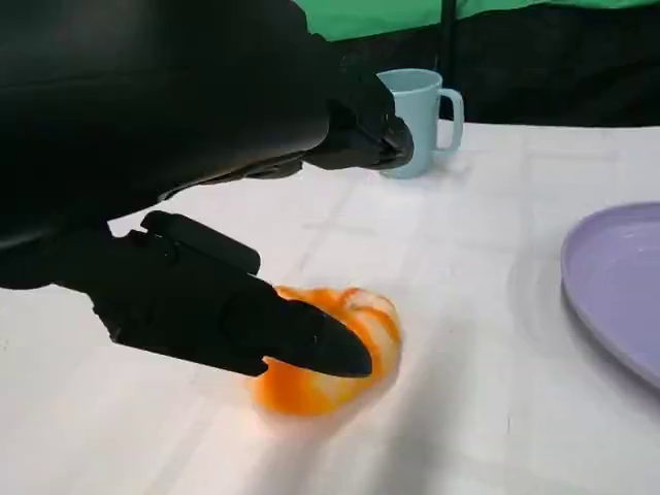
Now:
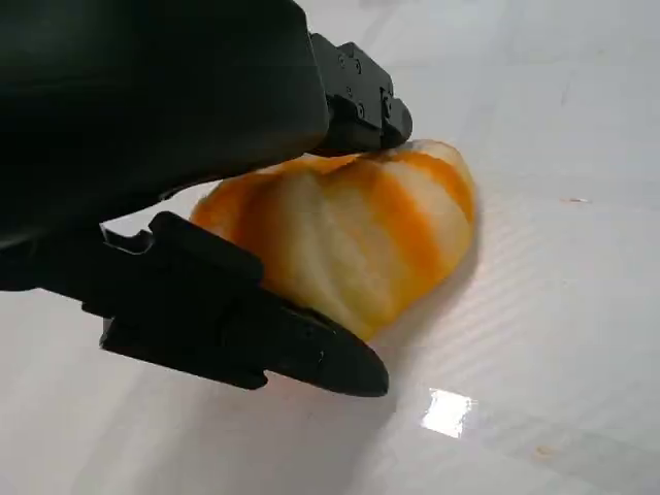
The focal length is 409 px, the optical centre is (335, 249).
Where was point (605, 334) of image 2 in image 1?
[457, 399]
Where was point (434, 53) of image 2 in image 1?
[377, 222]
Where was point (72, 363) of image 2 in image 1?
[123, 409]
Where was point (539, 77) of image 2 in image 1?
[437, 251]
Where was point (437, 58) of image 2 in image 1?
[379, 226]
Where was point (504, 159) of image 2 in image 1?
[414, 299]
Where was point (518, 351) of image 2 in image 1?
[415, 406]
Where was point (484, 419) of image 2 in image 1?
[396, 441]
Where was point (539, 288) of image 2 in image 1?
[427, 374]
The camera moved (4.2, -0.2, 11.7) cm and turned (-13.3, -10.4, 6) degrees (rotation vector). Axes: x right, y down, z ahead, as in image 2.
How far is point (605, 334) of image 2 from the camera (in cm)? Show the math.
Match in image 1: (457, 399)
Lens distortion: small
Corrected for the turn = (457, 399) rotated by (13.3, 10.4, -6) degrees = (545, 288)
Shift in x = 545 - 605 = -60 px
Pixels from centre = 545 - 335 = 210 px
Depth = (focal length · move right - pixels from centre · move ahead) / shift = (409 · 4.2 - 210 · 11.7) / (-60) = (1717.8 - 2457) / (-60) = -739.2 / (-60) = 12.3 cm
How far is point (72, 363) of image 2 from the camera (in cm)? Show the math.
Match in image 1: (123, 409)
Lens distortion: small
Corrected for the turn = (123, 409) rotated by (13.3, 10.4, -6) degrees = (230, 315)
Shift in x = 230 - 72 = 158 px
Pixels from centre = 230 - 335 = -105 px
Depth = (focal length · move right - pixels from centre · move ahead) / shift = (409 · 4.2 - (-105) · 11.7) / 158 = (1717.8 - (-1228.5)) / 158 = 2946.3 / 158 = 18.6 cm
